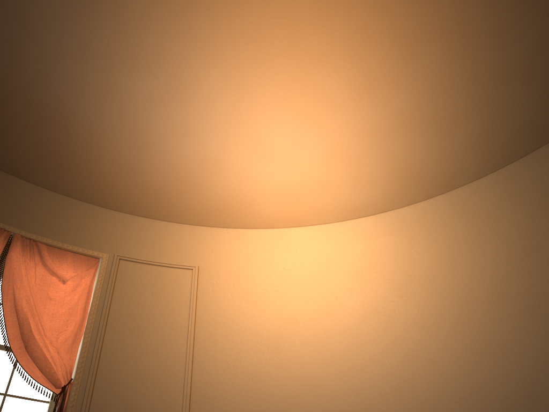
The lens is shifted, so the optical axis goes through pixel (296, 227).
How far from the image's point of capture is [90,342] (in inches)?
135

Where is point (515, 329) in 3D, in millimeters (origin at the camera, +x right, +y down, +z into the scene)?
(1598, 737, 3468)

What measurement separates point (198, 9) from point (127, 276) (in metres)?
2.13

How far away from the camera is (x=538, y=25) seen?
3289 mm

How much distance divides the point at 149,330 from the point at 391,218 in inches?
93.4

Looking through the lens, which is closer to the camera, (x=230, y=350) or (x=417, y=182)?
(x=230, y=350)

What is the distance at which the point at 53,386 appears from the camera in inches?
123

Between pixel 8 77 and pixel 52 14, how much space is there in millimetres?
608

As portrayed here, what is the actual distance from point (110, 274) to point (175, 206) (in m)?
0.84

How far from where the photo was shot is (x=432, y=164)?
4183 mm

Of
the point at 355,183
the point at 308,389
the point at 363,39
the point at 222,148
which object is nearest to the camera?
the point at 363,39

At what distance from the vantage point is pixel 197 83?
11.2ft

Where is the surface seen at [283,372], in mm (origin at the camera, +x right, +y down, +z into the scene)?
(-101, 1106, 3653)

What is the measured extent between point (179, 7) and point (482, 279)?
298 cm

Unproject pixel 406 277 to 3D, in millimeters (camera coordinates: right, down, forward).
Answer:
(940, 425, 4074)

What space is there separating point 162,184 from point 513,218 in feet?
9.78

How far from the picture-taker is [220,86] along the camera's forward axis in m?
3.43

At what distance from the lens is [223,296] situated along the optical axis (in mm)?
4044

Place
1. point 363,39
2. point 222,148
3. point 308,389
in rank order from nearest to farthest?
point 363,39 < point 308,389 < point 222,148

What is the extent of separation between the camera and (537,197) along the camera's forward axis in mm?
3930

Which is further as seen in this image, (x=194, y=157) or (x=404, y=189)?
(x=404, y=189)

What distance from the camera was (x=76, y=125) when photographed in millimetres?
3574

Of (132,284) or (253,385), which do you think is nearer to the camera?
(253,385)
